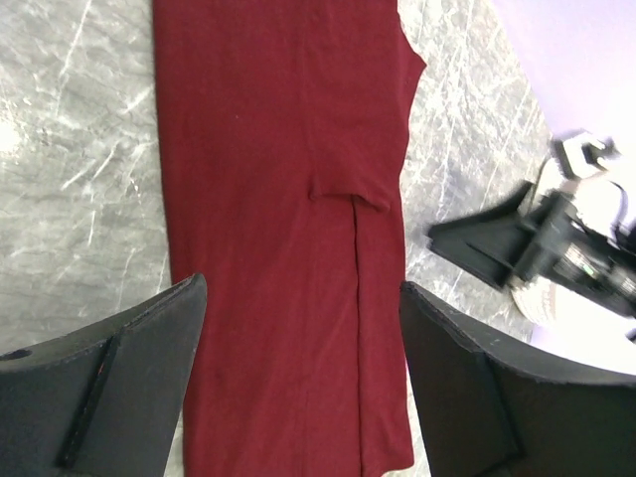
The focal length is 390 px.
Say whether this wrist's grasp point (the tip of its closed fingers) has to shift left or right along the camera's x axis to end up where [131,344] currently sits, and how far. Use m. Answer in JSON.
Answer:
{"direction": "left", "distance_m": 0.038}

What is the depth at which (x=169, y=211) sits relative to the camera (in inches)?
9.90

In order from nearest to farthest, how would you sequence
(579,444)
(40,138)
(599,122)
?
(579,444) < (40,138) < (599,122)

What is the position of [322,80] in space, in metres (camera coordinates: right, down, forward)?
(0.005, -0.135, 0.328)

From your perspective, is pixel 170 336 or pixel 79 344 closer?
pixel 79 344

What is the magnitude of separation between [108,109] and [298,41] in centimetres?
15.8

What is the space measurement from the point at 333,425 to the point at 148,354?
1.106ft

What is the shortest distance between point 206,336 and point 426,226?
1.001ft

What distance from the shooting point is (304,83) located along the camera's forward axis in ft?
1.034

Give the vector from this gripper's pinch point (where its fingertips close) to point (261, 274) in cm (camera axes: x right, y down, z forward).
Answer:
(-3.7, 0.9, 15.7)

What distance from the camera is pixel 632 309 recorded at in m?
0.359

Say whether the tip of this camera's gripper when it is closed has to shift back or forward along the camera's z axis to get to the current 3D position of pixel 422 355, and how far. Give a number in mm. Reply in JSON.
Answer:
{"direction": "back", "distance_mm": 34}

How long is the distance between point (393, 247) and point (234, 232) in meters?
0.201

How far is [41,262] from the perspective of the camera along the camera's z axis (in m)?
0.208

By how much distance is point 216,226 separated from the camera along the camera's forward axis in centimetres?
27.2

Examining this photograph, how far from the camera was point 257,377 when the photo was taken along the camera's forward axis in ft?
1.035

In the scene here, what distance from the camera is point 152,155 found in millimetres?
242

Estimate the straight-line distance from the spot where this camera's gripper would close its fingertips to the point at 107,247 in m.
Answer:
0.144

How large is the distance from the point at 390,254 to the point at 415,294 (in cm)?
29.9

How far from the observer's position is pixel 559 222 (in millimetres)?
334

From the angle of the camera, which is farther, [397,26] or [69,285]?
[397,26]

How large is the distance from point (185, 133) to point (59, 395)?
0.691 ft

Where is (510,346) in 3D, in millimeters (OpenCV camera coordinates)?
(42, 23, 83)

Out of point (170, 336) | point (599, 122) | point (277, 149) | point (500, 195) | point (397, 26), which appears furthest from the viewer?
point (599, 122)

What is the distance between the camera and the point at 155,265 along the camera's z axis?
0.251 metres

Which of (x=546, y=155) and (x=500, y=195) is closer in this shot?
(x=500, y=195)

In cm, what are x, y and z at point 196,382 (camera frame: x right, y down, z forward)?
(-8.6, 10.1, 27.7)
